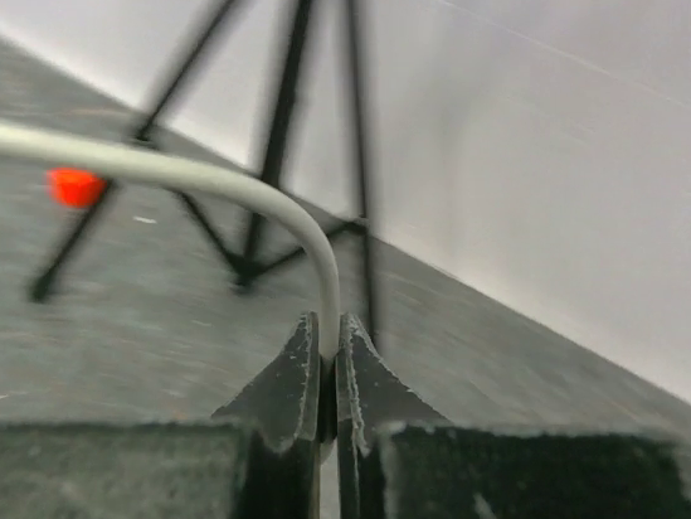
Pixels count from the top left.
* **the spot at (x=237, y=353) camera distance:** 42.2 cm.
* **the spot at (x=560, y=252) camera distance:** 53.3 cm.
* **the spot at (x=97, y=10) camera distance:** 64.3 cm.
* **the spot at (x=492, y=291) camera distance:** 57.2 cm.
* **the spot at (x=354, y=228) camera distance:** 35.0 cm.
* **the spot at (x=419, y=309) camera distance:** 52.2 cm.
